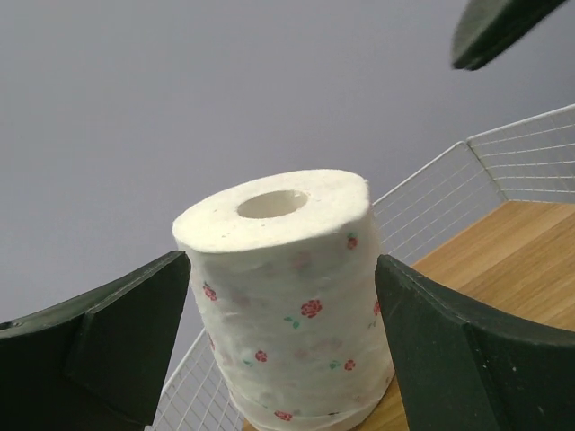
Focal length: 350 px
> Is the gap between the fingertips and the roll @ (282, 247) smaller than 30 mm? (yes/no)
yes
